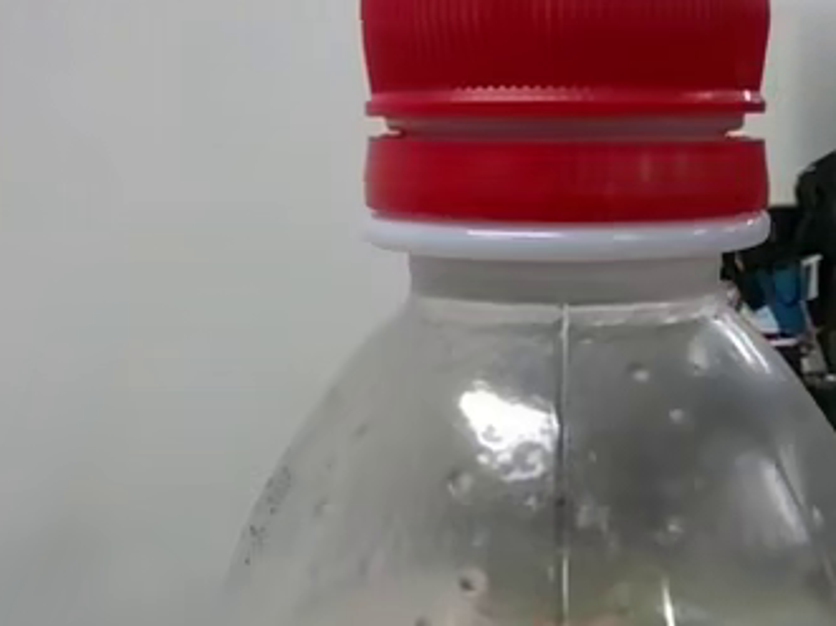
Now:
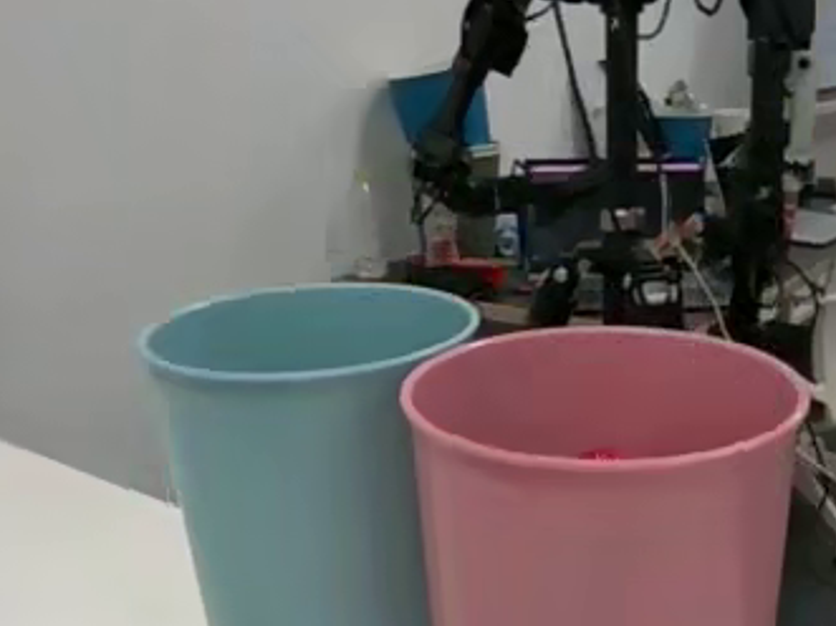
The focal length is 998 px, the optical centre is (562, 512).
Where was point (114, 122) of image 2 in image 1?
[213, 343]
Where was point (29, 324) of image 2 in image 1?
[129, 543]
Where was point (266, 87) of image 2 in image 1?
[360, 290]
